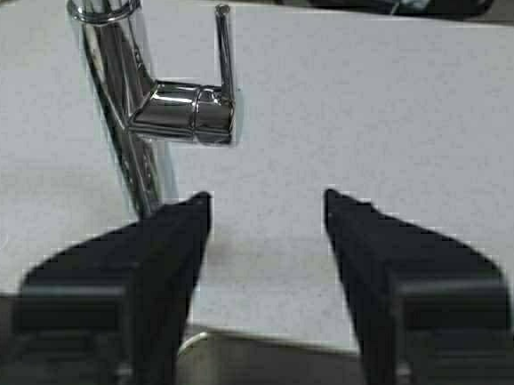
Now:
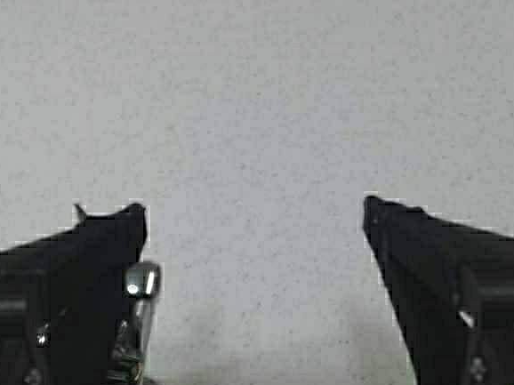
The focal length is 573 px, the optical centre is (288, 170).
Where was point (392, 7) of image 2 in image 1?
[437, 55]
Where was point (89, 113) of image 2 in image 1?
[208, 73]
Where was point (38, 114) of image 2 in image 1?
[172, 66]
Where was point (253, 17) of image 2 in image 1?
[337, 40]
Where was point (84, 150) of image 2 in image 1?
hidden
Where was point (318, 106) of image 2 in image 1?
[373, 102]
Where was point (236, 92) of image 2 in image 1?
[317, 83]
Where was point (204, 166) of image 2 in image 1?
[286, 122]
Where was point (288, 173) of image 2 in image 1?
[344, 137]
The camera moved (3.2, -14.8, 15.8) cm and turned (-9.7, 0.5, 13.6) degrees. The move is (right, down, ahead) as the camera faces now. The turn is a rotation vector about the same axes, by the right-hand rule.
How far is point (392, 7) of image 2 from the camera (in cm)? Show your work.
Same point in image 1: (437, 55)
Lens distortion: small
Without the rotation = (437, 55) rotated by (9.7, -0.5, -13.6) degrees = (395, -83)
Shift in y = -83 - 7 = -90 px
Pixels from centre = -83 - 170 = -253 px
Depth = (focal length * move down - pixels from centre * move ahead) / shift = (573 * (-14.8) - (-253) * 15.8) / (-90) = (-8480.4 - (-3997.4)) / (-90) = -4483 / (-90) = 49.8 cm
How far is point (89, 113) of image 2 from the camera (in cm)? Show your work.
Same point in image 1: (208, 73)
Lens distortion: small
Without the rotation = (208, 73) rotated by (9.7, -0.5, -13.6) degrees = (166, -6)
Shift in y = -6 - 113 = -119 px
Pixels from centre = -6 - 170 = -176 px
Depth = (focal length * move down - pixels from centre * move ahead) / shift = (573 * (-14.8) - (-176) * 15.8) / (-119) = (-8480.4 - (-2780.8)) / (-119) = -5699.6 / (-119) = 47.9 cm
